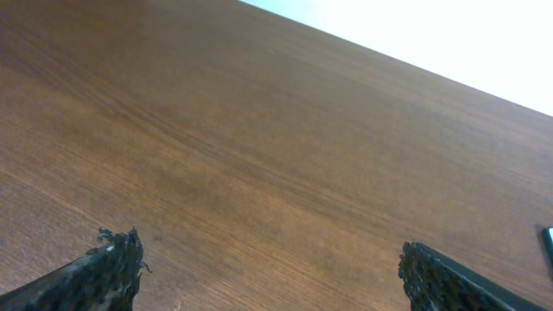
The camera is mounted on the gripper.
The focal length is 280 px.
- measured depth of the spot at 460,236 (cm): 28.1
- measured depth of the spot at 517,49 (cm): 47.0
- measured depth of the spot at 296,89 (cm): 40.6
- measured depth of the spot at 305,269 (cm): 22.7
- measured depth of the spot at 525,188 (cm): 35.3
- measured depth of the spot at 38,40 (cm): 36.9
